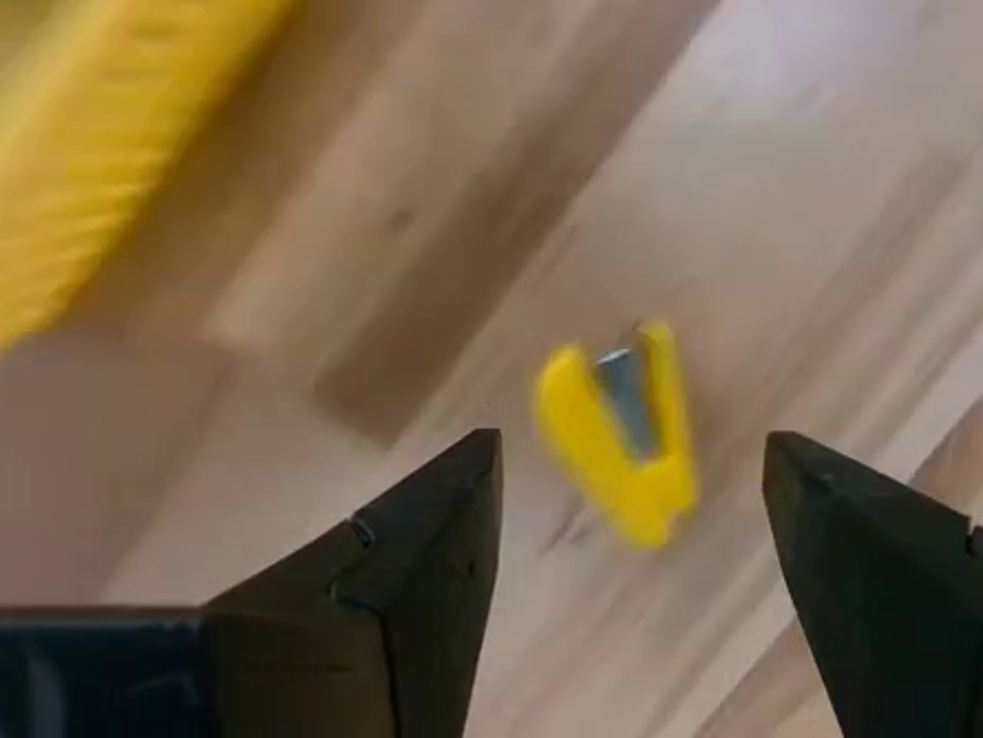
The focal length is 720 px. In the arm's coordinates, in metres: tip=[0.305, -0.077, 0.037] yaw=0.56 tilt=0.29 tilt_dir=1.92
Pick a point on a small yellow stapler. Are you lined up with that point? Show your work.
Small yellow stapler: at (619, 429)
Going straight down, the gripper lands at: (609, 433)
Offset right in the image ≈ 0.002 m
Offset up in the image ≈ 0.001 m
Image right, in the arm's axes = (cos(yaw), sin(yaw)) = (cos(0.56), sin(0.56)) = (0.847, 0.531)
Image up, in the arm's axes = (-sin(yaw), cos(yaw)) = (-0.531, 0.847)
Move = offset right * image right + offset up * image up = 0.002 * (0.847, 0.531) + 0.001 * (-0.531, 0.847) = (0.001, 0.002) m
New position = tip + move = (0.305, -0.077) + (0.001, 0.002) = (0.306, -0.075) m
Length of the move = sqrt(0.001^2 + 0.002^2) = 0.002 m
Lined up (within 0.02 m)? 0.002 < 0.02, so yes
